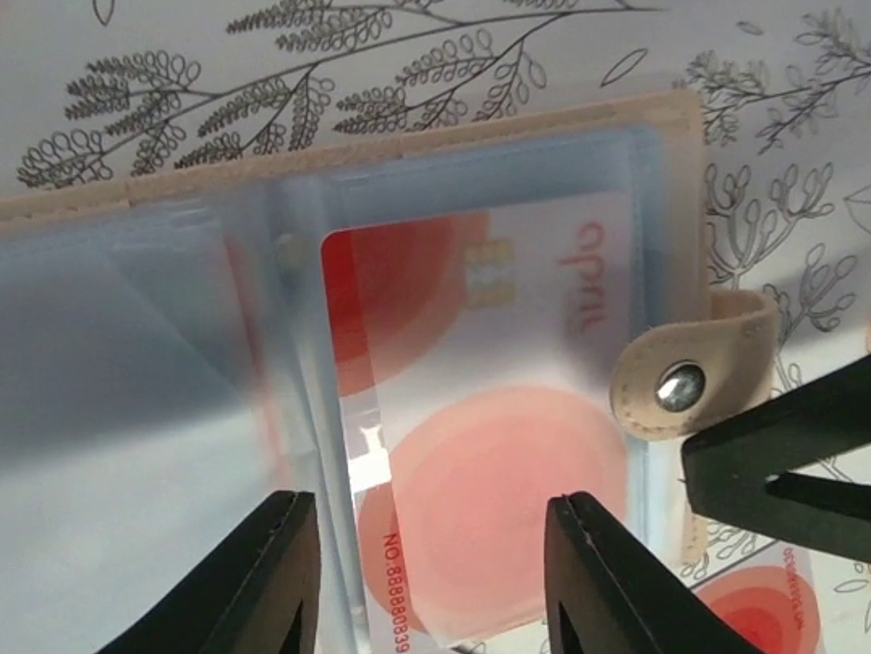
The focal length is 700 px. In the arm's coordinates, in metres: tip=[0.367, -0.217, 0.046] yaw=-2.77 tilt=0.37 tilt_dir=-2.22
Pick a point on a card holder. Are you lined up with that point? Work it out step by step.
Card holder: at (39, 374)
Where the gripper would land: (383, 438)
Gap right in the image ≈ -0.054 m
Gap up in the image ≈ 0.016 m
Image right, in the arm's axes = (cos(yaw), sin(yaw)) = (cos(-2.77), sin(-2.77)) = (-0.932, -0.363)
Image up, in the arm's axes = (-sin(yaw), cos(yaw)) = (0.363, -0.932)
Move = gap right × image right + gap up × image up = -0.054 × (-0.932, -0.363) + 0.016 × (0.363, -0.932) = (0.056, 0.005) m
New position = tip + move = (0.367, -0.217) + (0.056, 0.005) = (0.423, -0.212) m
Distance to move = √(0.056² + 0.005²) = 0.056 m
Lined up (within 0.02 m)? 0.056 ≥ 0.02, so no
